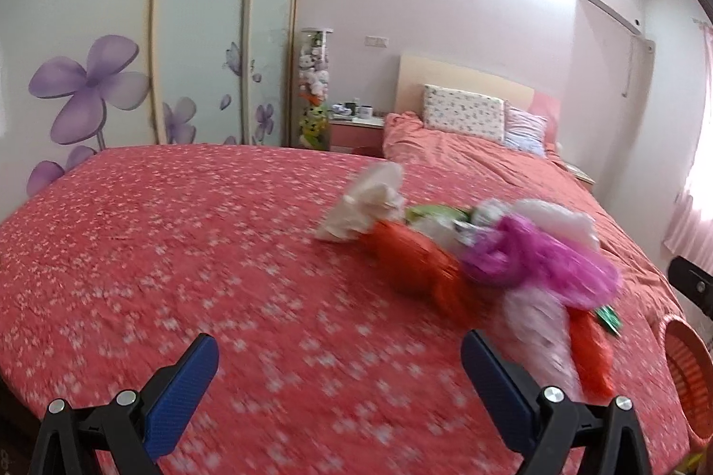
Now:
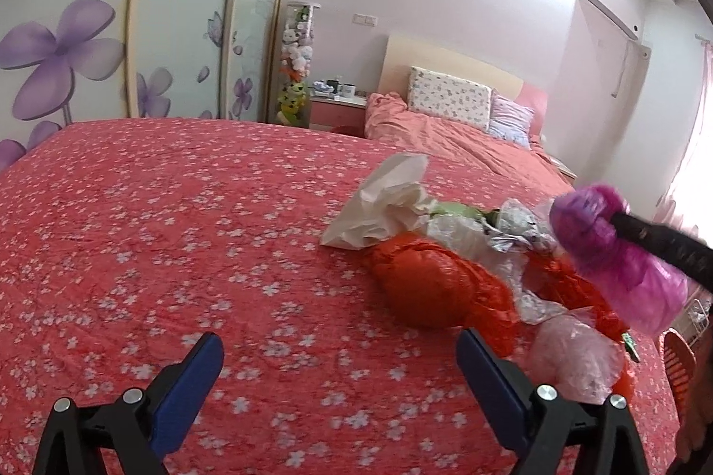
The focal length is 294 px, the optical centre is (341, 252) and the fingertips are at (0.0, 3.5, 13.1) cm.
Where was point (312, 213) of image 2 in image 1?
[311, 217]
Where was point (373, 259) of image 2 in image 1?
[355, 248]
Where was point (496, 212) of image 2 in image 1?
[474, 210]
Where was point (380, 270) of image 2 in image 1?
[361, 256]
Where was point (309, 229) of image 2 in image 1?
[306, 228]
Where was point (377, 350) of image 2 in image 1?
[352, 313]
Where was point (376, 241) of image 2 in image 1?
[357, 233]
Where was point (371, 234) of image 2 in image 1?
[351, 227]
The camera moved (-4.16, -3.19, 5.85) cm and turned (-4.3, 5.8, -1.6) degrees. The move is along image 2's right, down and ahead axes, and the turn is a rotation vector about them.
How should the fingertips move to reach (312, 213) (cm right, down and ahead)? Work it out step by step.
Match in image 1: (311, 217)
Lens distortion: small
With the camera's turn undone = (311, 217) rotated by (4.3, -5.8, 1.6) degrees = (281, 192)
Shift in x = 281 - 312 = -31 px
Pixels from centre = 281 - 341 = -60 px
Depth = (focal length * move right - pixels from centre * move ahead) / shift = (294 * (-4.16) - (-60) * 5.85) / (-31) = (-1223.04 - (-351)) / (-31) = -872.04 / (-31) = 28.1 cm
Right of the camera = (x - centre x) * depth / focal length = (312 - 341) * 28.1 / 294 = -2.8 cm
Down from the camera = (y - centre y) * depth / focal length = (213 - 252) * 28.1 / 294 = -3.7 cm
Offset = (right, down, depth) - fingertips = (-2.8, -3.7, 28.1) - (0.0, 3.5, 13.1) = (-2.8, -7.2, 15.0) cm
Between the fingers? no
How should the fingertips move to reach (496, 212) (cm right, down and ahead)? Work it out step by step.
Match in image 1: (474, 210)
Lens distortion: too large to triangulate
Estimated depth ≈ 31.0 cm
Right of the camera ≈ 18.3 cm
Down from the camera ≈ -4.7 cm
Offset = (right, down, depth) - fingertips = (18.3, -4.7, 31.0) - (0.0, 3.5, 13.1) = (18.3, -8.2, 17.9) cm
Between the fingers? no
